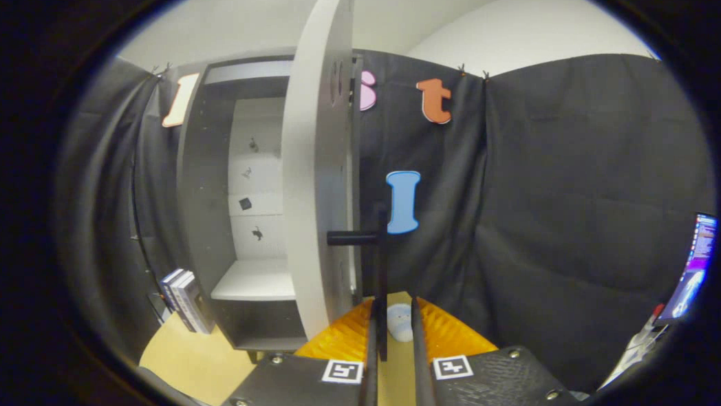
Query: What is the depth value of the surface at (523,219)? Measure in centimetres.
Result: 79.2
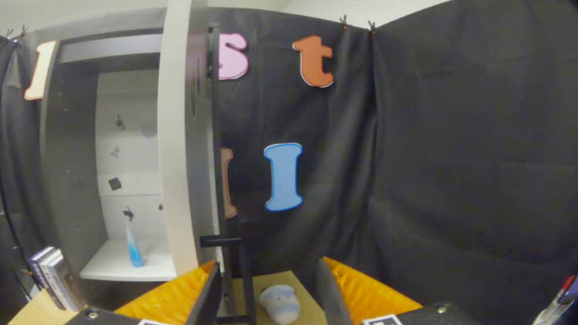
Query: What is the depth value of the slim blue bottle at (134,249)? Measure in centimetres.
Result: 47.1
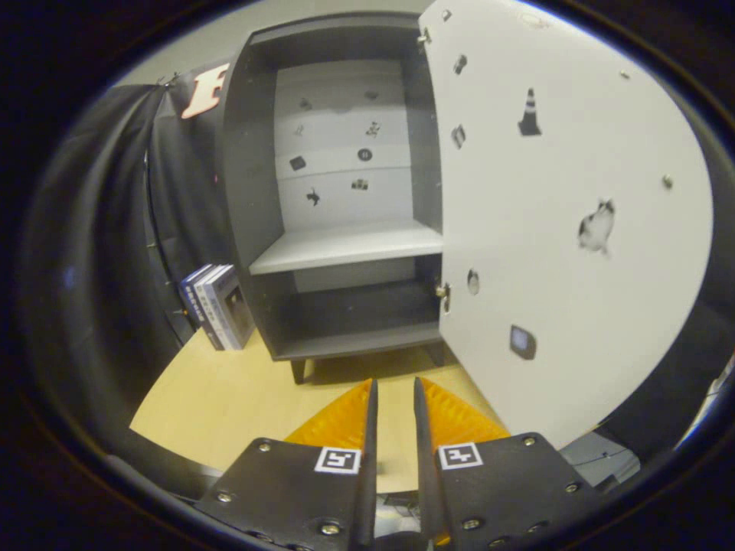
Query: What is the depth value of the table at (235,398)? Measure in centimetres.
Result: 46.7
